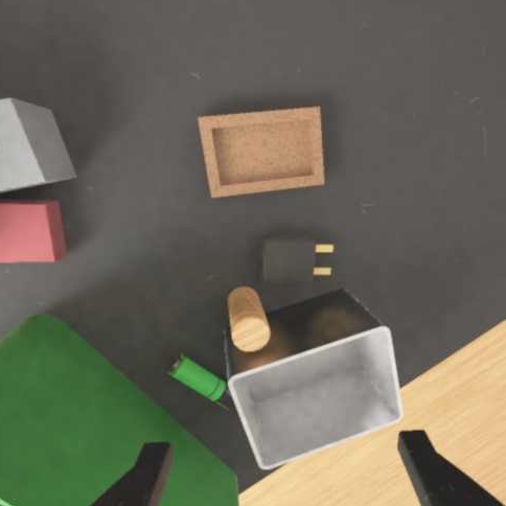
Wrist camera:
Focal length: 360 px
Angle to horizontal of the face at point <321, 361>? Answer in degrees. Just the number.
0

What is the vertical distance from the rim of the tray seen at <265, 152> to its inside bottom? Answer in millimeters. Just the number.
8

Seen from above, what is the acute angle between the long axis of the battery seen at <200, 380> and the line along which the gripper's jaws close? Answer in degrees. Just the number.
45

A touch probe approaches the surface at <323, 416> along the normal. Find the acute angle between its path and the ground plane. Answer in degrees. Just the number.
0

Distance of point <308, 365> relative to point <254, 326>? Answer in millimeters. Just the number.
126

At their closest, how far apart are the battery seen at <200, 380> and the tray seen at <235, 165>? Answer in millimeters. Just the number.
151

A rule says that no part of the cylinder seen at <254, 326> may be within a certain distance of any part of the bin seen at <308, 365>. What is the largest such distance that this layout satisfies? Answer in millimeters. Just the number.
4

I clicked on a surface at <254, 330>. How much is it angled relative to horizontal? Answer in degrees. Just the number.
0

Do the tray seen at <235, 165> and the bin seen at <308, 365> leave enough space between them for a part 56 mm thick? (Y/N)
Y.

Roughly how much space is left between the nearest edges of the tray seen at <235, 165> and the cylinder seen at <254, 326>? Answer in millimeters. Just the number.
86

